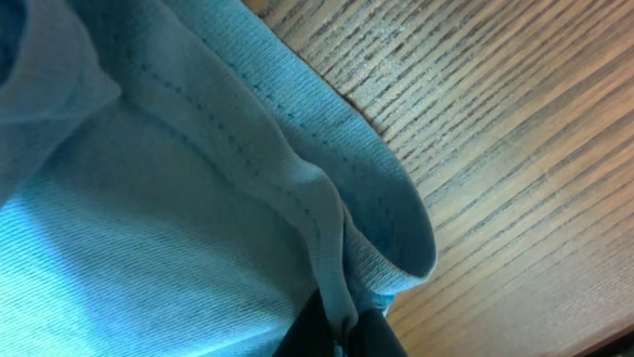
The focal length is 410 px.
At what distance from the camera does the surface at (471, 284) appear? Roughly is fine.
14 centimetres.
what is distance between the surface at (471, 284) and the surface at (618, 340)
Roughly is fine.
14 centimetres.
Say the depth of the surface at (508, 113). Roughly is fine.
9 centimetres.
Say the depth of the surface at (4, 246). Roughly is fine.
8 centimetres.
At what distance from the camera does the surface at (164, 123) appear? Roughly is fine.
8 centimetres.
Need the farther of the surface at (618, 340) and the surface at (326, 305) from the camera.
The surface at (618, 340).
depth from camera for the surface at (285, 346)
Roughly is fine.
7 centimetres.
